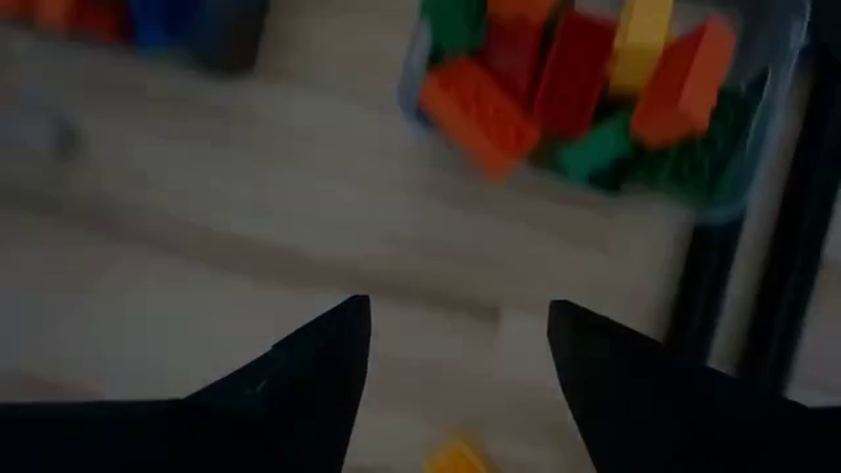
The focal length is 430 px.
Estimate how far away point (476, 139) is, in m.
0.229
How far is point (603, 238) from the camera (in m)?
0.302
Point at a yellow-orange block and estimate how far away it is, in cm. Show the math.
Location: (628, 45)
Endpoints: (616, 43), (661, 51)
Size in the image = sqrt((661 - 616)**2 + (51 - 43)**2) = 46 px
Real size ~ 2.3 cm
Distance = focal length * real size / size in the image = 430 * 2.3 / 46 = 21.5 cm
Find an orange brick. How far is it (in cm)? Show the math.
Location: (480, 117)
Endpoints: (433, 69), (522, 160)
Size in the image = sqrt((522 - 433)**2 + (160 - 69)**2) = 127 px
Real size ~ 6.8 cm
Distance = focal length * real size / size in the image = 430 * 6.8 / 127 = 23.0 cm
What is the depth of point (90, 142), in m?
0.308
